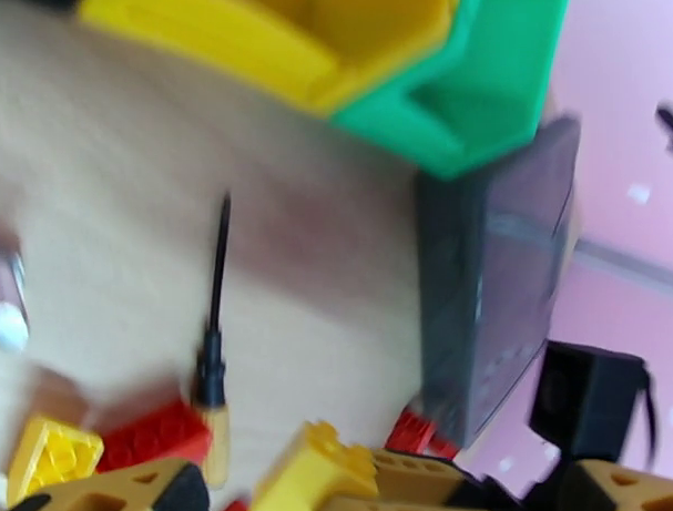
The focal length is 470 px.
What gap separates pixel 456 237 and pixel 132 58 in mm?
232

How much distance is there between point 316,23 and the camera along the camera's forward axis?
199mm

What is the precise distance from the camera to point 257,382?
271mm

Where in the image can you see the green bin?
(466, 60)

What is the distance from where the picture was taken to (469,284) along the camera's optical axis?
1.048 ft

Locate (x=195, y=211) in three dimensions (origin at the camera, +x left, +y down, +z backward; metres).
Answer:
(0.064, -0.020, -0.205)

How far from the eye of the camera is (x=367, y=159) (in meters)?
0.28

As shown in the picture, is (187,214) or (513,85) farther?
(513,85)

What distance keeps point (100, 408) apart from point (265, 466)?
0.14m

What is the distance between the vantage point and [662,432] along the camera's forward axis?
612 mm

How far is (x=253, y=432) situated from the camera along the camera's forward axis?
281 mm

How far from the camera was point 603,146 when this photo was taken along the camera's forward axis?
499mm

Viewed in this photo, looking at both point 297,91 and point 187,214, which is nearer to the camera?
point 297,91

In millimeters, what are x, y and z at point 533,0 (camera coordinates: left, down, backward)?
(-125, -169, -250)

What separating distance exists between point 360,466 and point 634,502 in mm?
114

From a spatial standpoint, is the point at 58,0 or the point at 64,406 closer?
the point at 58,0

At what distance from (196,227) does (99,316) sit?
6.1cm

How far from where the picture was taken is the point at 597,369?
0.15 metres

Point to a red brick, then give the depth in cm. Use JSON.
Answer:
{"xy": [154, 431], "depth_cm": 20.6}
